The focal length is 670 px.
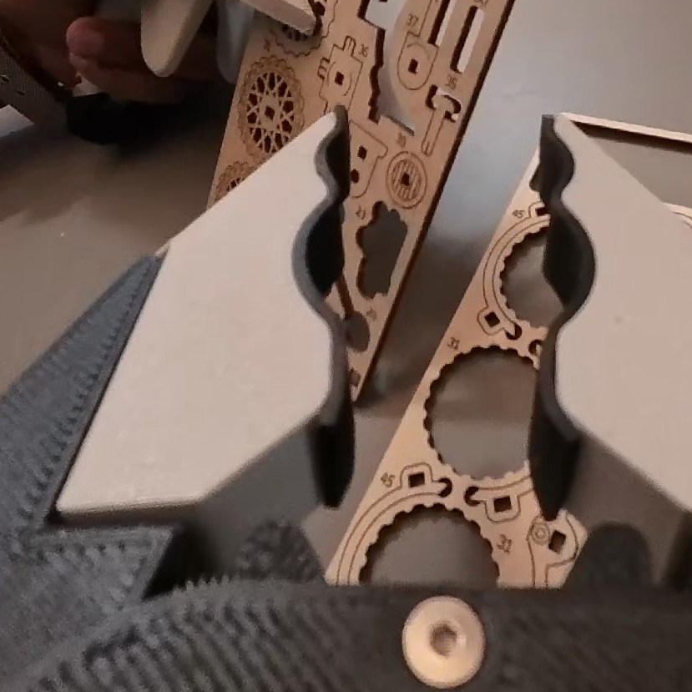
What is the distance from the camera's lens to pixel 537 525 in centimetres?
16.3

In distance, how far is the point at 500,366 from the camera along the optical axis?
18.3cm

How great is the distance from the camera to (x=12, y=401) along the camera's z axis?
0.270 ft

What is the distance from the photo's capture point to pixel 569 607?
5.6cm

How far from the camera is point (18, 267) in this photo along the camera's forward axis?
29.3 centimetres

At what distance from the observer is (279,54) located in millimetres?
189

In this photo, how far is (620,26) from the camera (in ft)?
0.68

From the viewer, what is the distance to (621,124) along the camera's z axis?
18.9 cm

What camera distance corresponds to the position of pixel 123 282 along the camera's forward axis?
0.10 meters
